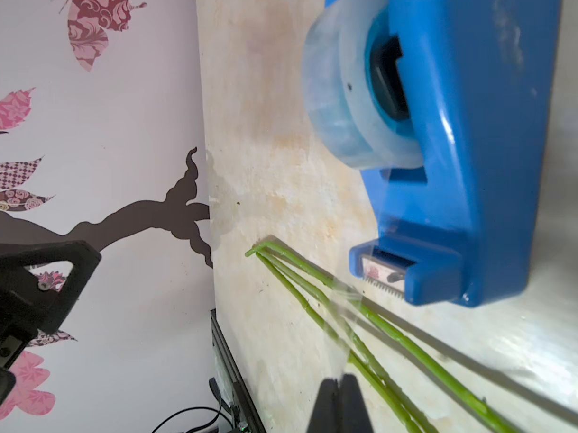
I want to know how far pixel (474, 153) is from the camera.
Roughly 8.1 cm.

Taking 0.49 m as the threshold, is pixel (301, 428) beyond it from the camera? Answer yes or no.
No.

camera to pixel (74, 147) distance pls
Roughly 61.0 cm.

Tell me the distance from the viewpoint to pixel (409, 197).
Roughly 10.3 cm.

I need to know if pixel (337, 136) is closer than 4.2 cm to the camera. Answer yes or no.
No.

